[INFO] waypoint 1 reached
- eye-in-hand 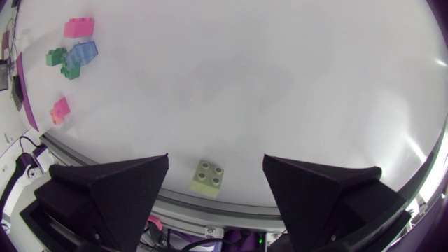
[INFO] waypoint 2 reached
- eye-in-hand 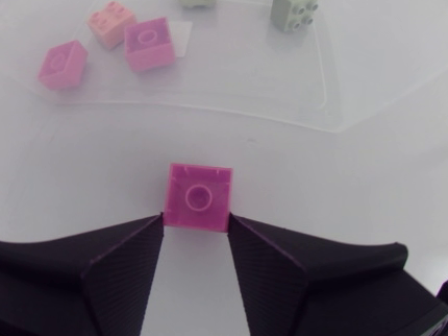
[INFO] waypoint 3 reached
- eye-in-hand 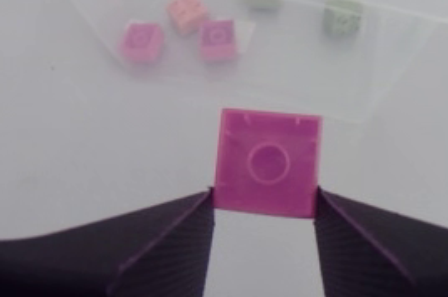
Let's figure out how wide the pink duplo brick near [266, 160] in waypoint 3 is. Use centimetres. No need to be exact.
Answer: 3
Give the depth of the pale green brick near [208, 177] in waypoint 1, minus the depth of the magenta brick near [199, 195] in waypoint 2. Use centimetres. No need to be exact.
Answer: 5
